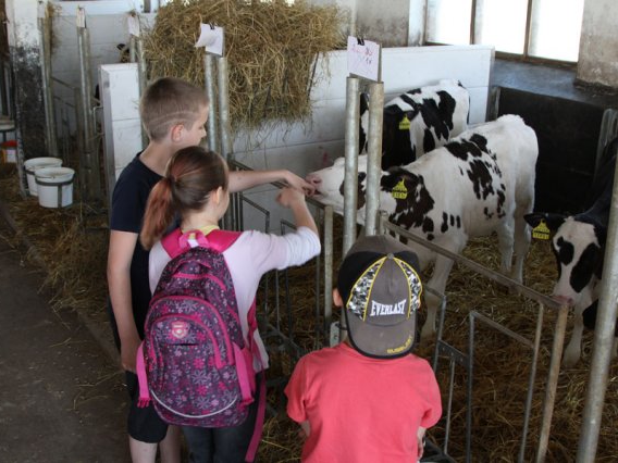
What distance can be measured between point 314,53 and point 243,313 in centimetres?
326

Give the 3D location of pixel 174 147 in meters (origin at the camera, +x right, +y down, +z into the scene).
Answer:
(-0.45, -0.28, 2.58)

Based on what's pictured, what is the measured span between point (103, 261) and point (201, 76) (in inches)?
59.9

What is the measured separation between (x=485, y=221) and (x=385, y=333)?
3.30m

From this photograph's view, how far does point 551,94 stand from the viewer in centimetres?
676

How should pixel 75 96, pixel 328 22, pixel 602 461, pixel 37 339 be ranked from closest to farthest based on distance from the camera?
pixel 602 461 → pixel 37 339 → pixel 328 22 → pixel 75 96

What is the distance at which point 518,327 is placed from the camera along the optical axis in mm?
4751

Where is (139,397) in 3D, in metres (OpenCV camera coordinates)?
(-0.53, 0.52, 2.44)

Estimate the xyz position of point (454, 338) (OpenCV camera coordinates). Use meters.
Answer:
(0.84, 0.62, 4.49)

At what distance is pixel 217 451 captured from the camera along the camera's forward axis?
2.53 metres

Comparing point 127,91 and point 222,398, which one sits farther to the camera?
point 127,91

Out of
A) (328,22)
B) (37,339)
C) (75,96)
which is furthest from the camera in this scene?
(75,96)

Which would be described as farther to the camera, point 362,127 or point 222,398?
point 362,127

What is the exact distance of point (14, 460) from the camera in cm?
346

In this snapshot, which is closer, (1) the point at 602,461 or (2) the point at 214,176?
(2) the point at 214,176

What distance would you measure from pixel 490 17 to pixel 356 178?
20.5 feet

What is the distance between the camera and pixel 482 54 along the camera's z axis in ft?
22.1

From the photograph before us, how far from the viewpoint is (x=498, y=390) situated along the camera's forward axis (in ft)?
12.8

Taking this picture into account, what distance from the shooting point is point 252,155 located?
5.45 meters

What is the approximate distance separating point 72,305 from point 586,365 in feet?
10.4

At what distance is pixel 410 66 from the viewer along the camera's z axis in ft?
20.6

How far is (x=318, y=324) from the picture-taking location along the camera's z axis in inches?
137

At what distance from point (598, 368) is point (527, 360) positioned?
1966 mm
